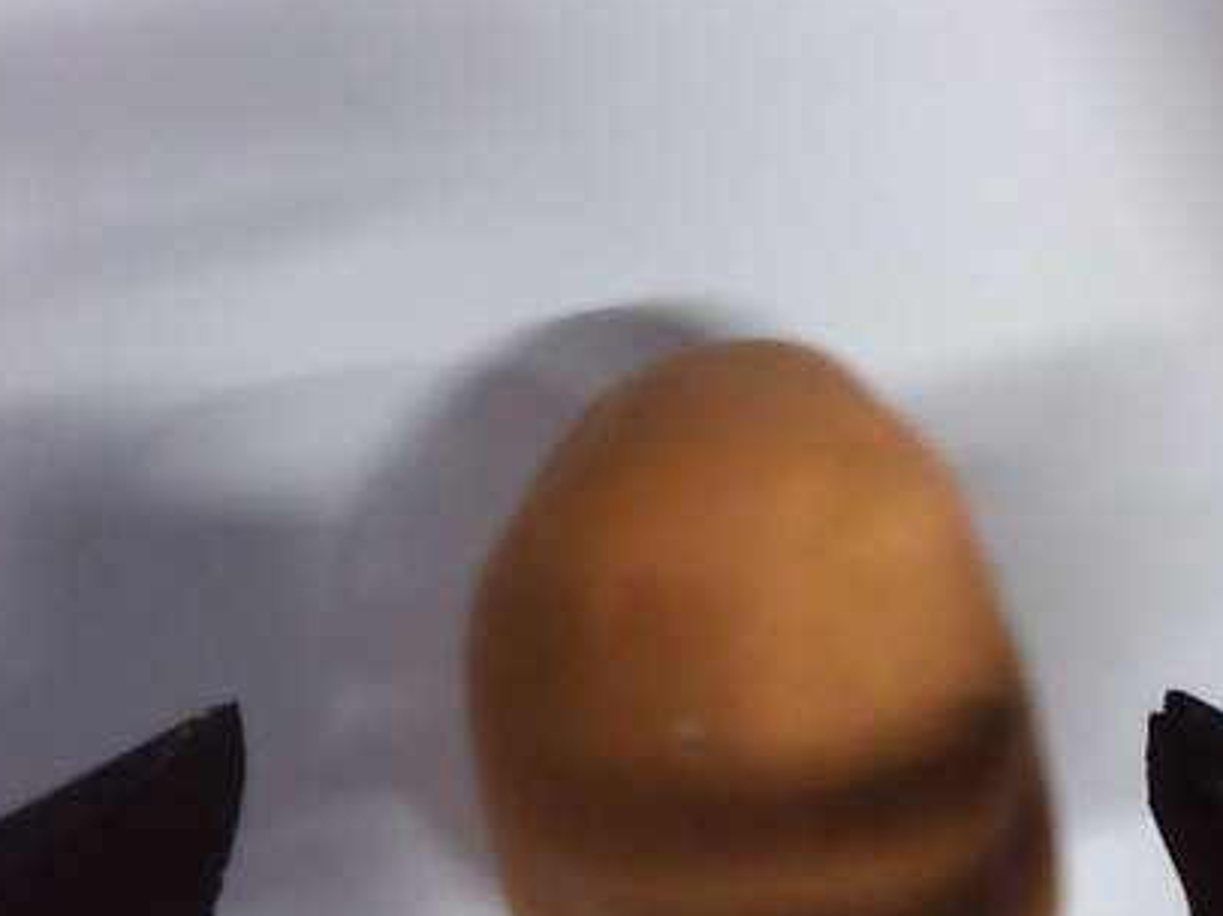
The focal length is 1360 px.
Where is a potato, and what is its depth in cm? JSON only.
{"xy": [757, 766], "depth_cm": 12.9}
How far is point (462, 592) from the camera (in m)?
0.20
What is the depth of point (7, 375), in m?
0.19
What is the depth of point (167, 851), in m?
0.10
